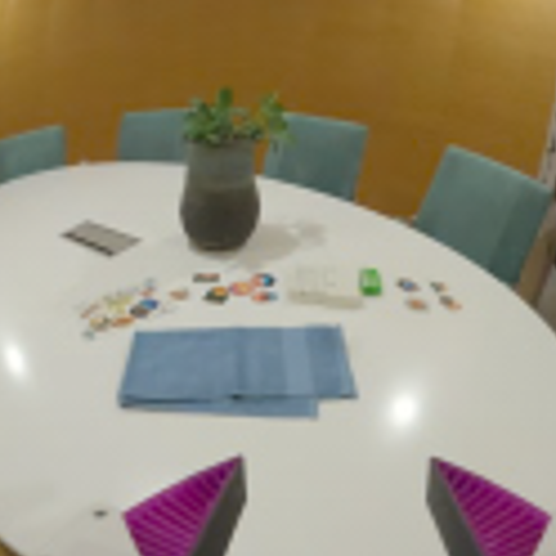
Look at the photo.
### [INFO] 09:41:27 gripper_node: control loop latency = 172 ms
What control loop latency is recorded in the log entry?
The recorded control loop latency is 172 ms.

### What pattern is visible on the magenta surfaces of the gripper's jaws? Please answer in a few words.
Parallel stripes or ridges

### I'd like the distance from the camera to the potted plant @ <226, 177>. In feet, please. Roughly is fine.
3 feet.

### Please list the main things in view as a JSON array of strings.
["white table", "blue cloth", "plant in a dark vase", "teal chairs", "small colourful pieces", "white object", "small green object", "flat grey rectangular object", "gripper jaws"]

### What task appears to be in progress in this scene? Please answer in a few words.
Possibly folding a cloth

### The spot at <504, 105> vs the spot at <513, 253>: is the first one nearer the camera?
No.

